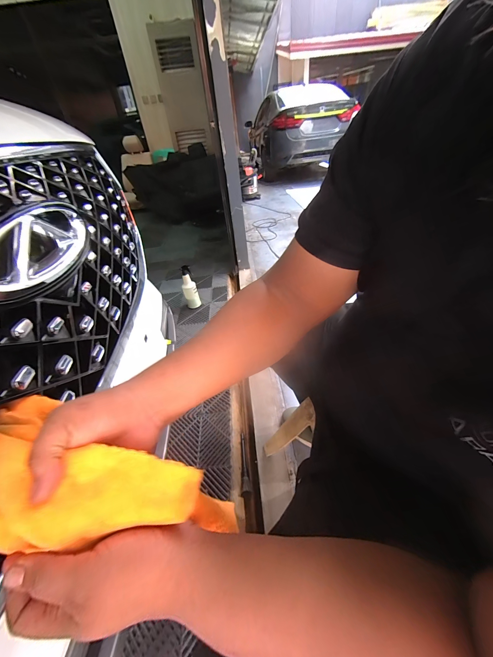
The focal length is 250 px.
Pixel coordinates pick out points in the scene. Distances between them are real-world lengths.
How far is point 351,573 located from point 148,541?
172 millimetres

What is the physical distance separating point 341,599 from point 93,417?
0.249m

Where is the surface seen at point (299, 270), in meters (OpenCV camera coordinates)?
(0.073, -0.082, 0.327)

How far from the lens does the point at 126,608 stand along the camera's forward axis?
0.198 meters

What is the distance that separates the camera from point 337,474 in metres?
0.334

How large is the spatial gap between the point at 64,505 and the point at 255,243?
101.54 inches

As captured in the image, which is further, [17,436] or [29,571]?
[17,436]

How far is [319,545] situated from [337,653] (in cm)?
6.5

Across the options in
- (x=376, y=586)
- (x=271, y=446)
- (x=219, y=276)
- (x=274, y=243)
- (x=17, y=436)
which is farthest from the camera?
(x=274, y=243)

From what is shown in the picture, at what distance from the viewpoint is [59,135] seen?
50.8cm

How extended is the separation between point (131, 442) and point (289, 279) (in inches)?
10.42

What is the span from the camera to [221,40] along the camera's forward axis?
1.363m

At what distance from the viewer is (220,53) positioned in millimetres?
1403

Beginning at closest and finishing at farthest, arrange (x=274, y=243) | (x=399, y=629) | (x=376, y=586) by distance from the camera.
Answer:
(x=399, y=629) < (x=376, y=586) < (x=274, y=243)

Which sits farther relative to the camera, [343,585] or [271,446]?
[271,446]

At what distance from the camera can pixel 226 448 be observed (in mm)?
931

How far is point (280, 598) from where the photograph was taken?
0.678 feet

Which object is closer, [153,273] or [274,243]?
[153,273]

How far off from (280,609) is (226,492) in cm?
71.0

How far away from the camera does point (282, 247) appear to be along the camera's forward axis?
228.8cm

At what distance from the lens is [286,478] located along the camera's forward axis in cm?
83.0

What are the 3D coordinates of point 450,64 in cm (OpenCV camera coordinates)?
(13.8, -18.0, 15.0)

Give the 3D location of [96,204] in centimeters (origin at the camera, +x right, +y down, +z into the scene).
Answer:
(-28.3, -23.7, 44.6)
